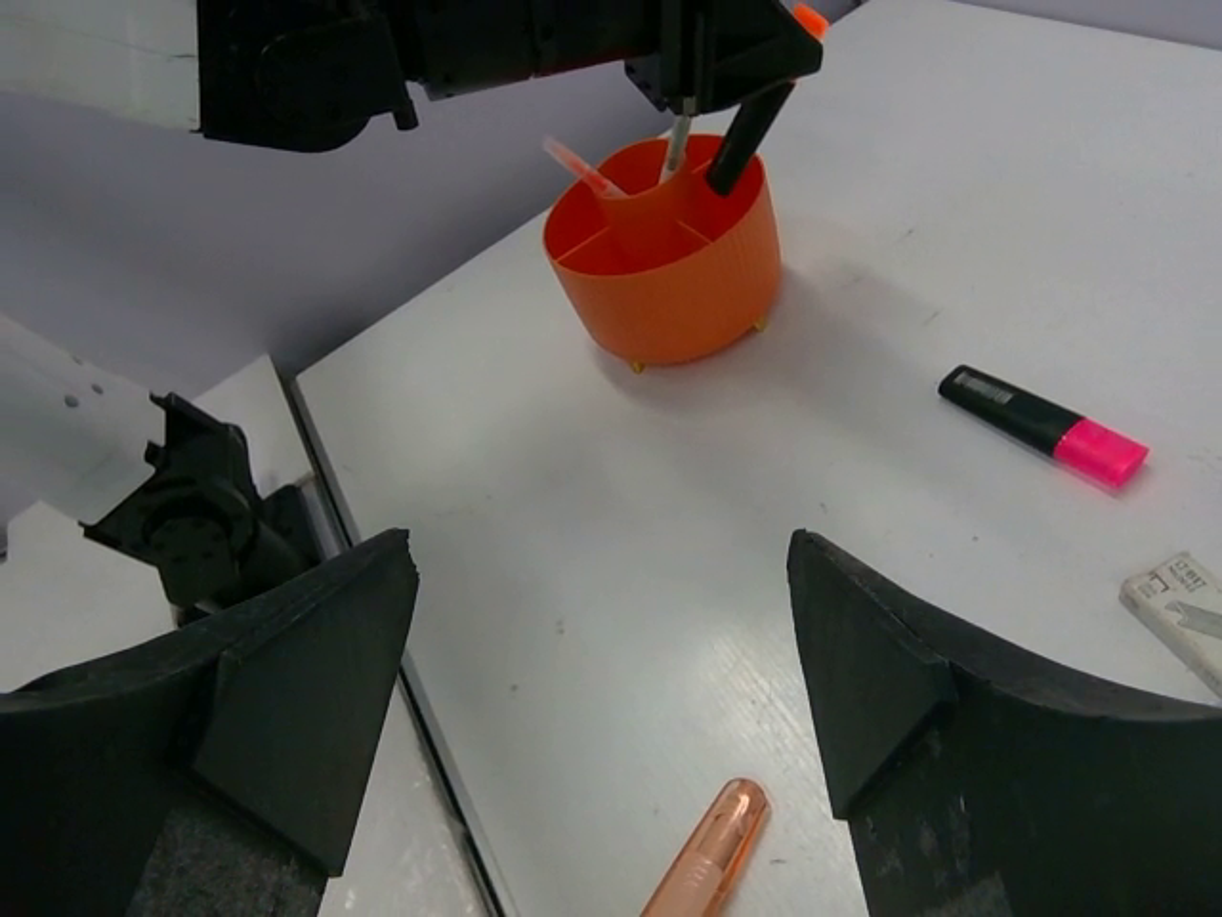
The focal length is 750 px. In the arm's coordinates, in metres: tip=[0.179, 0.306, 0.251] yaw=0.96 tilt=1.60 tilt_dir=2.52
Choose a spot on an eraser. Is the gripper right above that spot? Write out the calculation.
Eraser: pixel (707, 851)
Going straight down, the gripper lands at: (801, 849)
Offset right in the image ≈ -0.037 m
Offset up in the image ≈ -0.001 m
Image right, in the arm's axes = (cos(yaw), sin(yaw)) = (cos(0.96), sin(0.96)) = (0.574, 0.819)
Image up, in the arm's axes = (-sin(yaw), cos(yaw)) = (-0.819, 0.574)
Move = offset right × image right + offset up × image up = -0.037 × (0.574, 0.819) + (-0.001) × (-0.819, 0.574) = (-0.020, -0.031) m
Target = tip + move = (0.179, 0.306) + (-0.020, -0.031) = (0.159, 0.275) m
Length of the move = √((-0.020)² + (-0.031)²) = 0.037 m
Lined up (within 0.02 m)? 0.037 ≥ 0.02, so no
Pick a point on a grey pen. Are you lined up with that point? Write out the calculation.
Grey pen: pixel (674, 144)
Going straight down, the gripper lands at: (801, 849)
Offset right in the image ≈ 0.004 m
Offset up in the image ≈ 0.329 m
Image right, in the arm's axes = (cos(yaw), sin(yaw)) = (cos(0.96), sin(0.96)) = (0.574, 0.819)
Image up, in the arm's axes = (-sin(yaw), cos(yaw)) = (-0.819, 0.574)
Move = offset right × image right + offset up × image up = 0.004 × (0.574, 0.819) + 0.329 × (-0.819, 0.574) = (-0.267, 0.192) m
Target = tip + move = (0.179, 0.306) + (-0.267, 0.192) = (-0.088, 0.498) m
Length of the move = √((-0.267)² + 0.192²) = 0.329 m
Lined up (within 0.02 m)? 0.329 ≥ 0.02, so no
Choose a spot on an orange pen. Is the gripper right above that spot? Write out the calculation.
Orange pen: pixel (579, 169)
Going straight down, the gripper lands at: (801, 849)
Offset right in the image ≈ -0.053 m
Offset up in the image ≈ 0.333 m
Image right, in the arm's axes = (cos(yaw), sin(yaw)) = (cos(0.96), sin(0.96)) = (0.574, 0.819)
Image up, in the arm's axes = (-sin(yaw), cos(yaw)) = (-0.819, 0.574)
Move = offset right × image right + offset up × image up = -0.053 × (0.574, 0.819) + 0.333 × (-0.819, 0.574) = (-0.303, 0.148) m
Target = tip + move = (0.179, 0.306) + (-0.303, 0.148) = (-0.124, 0.454) m
Length of the move = √((-0.303)² + 0.148²) = 0.337 m
Lined up (within 0.02 m)? 0.337 ≥ 0.02, so no
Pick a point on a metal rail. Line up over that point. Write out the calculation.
Metal rail: pixel (430, 734)
Going straight down, the gripper lands at: (801, 849)
Offset right in the image ≈ -0.190 m
Offset up in the image ≈ 0.072 m
Image right, in the arm's axes = (cos(yaw), sin(yaw)) = (cos(0.96), sin(0.96)) = (0.574, 0.819)
Image up, in the arm's axes = (-sin(yaw), cos(yaw)) = (-0.819, 0.574)
Move = offset right × image right + offset up × image up = -0.190 × (0.574, 0.819) + 0.072 × (-0.819, 0.574) = (-0.168, -0.114) m
Target = tip + move = (0.179, 0.306) + (-0.168, -0.114) = (0.011, 0.192) m
Length of the move = √((-0.168)² + (-0.114)²) = 0.203 m
Lined up already (within 0.02 m)? 0.203 ≥ 0.02, so no
